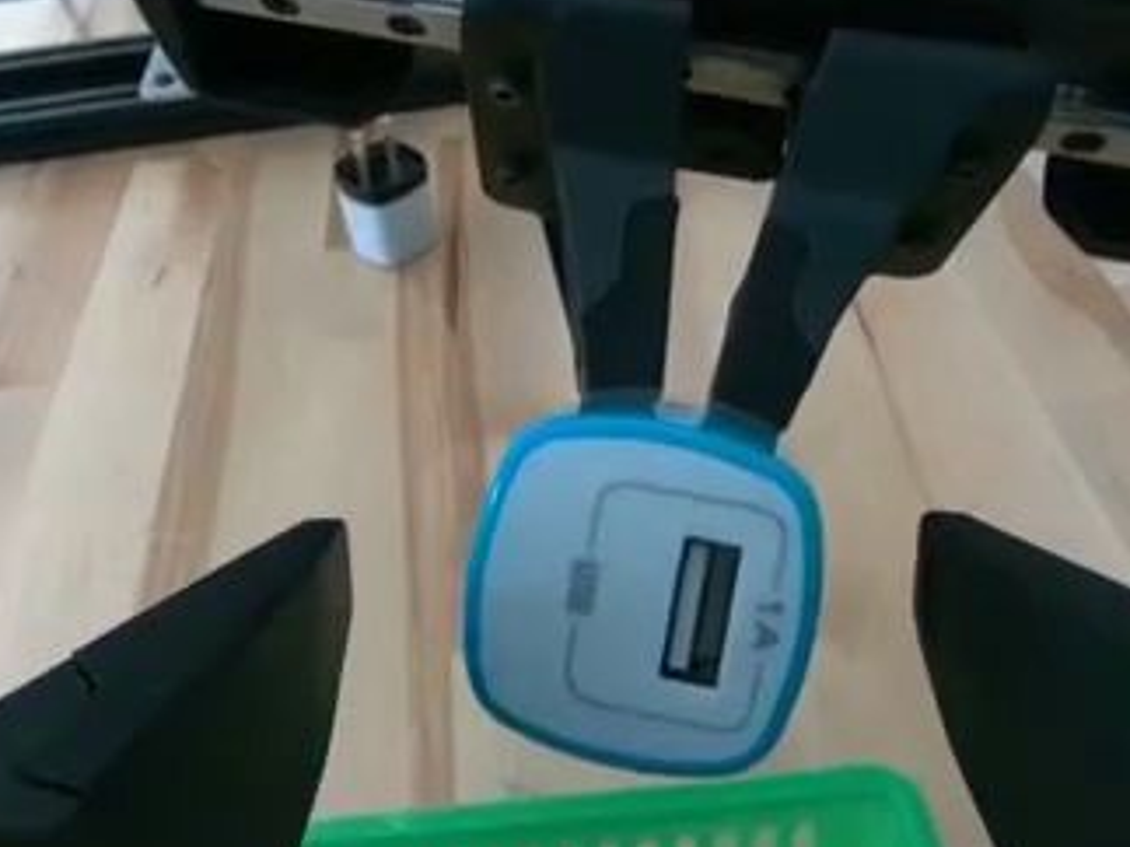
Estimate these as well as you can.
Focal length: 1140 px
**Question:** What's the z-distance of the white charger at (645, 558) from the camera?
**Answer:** 9.3 cm.

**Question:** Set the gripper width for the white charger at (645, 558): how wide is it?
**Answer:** 2.8 cm.

